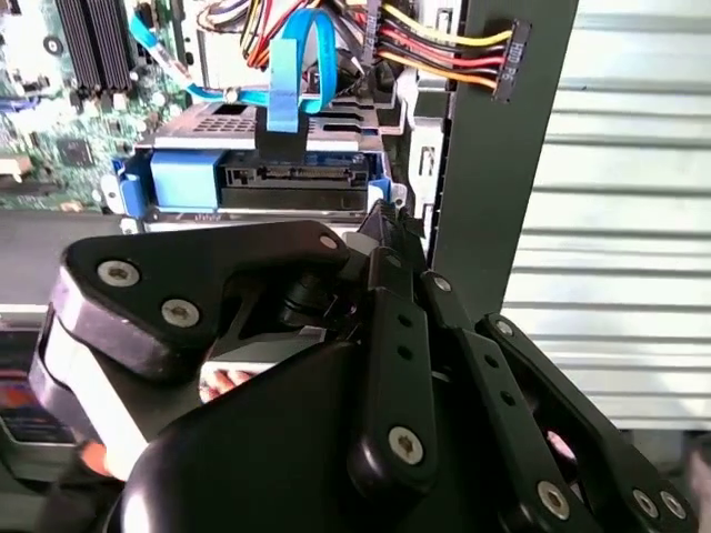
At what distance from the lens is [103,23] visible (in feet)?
0.900

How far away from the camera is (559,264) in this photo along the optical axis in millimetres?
398

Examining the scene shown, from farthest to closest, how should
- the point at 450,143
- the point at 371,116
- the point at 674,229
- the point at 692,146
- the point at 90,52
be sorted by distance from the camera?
the point at 674,229, the point at 692,146, the point at 90,52, the point at 371,116, the point at 450,143

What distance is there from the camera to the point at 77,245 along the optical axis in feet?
0.243

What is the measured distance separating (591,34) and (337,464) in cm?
34.5

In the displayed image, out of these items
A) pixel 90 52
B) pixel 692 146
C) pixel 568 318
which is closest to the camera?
pixel 90 52

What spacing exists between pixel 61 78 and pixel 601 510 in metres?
0.368

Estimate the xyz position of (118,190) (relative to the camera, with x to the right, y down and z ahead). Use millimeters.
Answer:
(-101, -32, 187)

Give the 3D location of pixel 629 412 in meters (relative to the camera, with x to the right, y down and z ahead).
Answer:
(0.313, 0.169, 0.494)

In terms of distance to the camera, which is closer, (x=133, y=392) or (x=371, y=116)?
(x=133, y=392)

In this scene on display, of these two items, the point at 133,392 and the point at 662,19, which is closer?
the point at 133,392

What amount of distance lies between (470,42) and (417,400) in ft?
0.385

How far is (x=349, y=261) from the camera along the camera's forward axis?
12.3 cm

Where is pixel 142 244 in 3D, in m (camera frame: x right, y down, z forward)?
(-0.040, -0.004, 0.082)

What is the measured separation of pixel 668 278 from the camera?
405 millimetres

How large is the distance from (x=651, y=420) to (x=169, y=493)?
23.58 inches

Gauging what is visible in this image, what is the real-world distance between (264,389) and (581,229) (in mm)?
377

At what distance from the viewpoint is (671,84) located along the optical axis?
31.8cm

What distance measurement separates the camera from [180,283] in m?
0.078

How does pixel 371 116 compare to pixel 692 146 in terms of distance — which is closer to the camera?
pixel 371 116

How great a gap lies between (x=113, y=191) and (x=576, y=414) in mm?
189

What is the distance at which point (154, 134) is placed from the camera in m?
0.199

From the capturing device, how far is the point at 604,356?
0.455 meters
